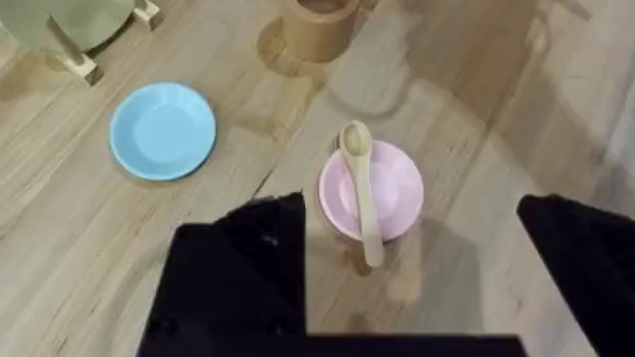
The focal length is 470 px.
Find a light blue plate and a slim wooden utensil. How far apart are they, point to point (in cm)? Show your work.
Light blue plate: at (162, 125), depth ≈ 36.4 cm
Slim wooden utensil: at (354, 135), depth ≈ 36.4 cm
Difference in the image plane ≈ 14.9 cm
Depth difference = 36.4 - 36.4 = 0.0 cm
Straight-line distance = √(difference in the image plane² + depth difference²) = √(14.9² + 0.0²) = 14.9 cm
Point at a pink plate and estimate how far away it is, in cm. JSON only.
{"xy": [397, 187], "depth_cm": 35.8}
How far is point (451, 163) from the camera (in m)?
0.37
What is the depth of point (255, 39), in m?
0.40
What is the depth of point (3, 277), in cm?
32.9
